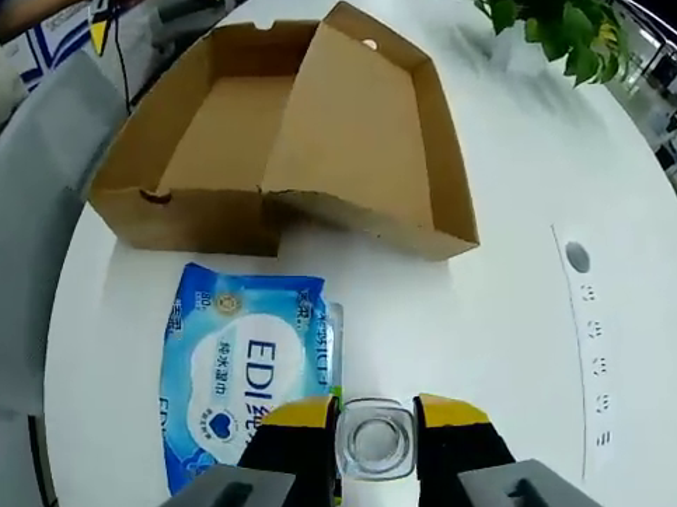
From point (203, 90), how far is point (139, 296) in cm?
27.4

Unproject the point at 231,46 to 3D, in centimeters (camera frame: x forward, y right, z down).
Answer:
(31.5, -15.6, -28.3)

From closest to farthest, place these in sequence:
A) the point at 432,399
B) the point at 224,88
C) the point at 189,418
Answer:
the point at 432,399 → the point at 189,418 → the point at 224,88

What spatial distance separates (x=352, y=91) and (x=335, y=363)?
9.50 inches

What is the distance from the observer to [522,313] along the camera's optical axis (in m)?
0.228

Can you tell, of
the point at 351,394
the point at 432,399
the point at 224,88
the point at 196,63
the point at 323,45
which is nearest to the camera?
the point at 432,399

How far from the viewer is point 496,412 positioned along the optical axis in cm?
18.9

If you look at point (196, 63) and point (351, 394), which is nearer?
point (351, 394)

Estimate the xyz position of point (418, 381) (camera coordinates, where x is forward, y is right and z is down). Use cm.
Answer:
(20.3, 5.9, 9.7)

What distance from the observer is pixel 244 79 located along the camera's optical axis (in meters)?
0.360

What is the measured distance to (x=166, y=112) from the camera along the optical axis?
256 millimetres

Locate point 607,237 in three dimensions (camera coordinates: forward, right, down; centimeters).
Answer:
(27.4, 35.7, -2.8)

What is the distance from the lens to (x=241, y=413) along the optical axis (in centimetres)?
15.5

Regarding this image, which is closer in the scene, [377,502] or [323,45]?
[377,502]

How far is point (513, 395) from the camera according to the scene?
19.5 centimetres

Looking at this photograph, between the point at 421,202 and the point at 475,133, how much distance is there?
0.573 ft

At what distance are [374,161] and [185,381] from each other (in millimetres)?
217

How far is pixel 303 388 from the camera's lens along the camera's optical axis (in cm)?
16.6

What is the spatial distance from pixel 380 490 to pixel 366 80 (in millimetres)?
380

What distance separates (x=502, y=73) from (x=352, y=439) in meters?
0.630

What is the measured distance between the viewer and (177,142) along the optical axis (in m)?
0.294

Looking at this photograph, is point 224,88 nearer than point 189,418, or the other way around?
point 189,418

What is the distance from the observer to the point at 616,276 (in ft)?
0.813
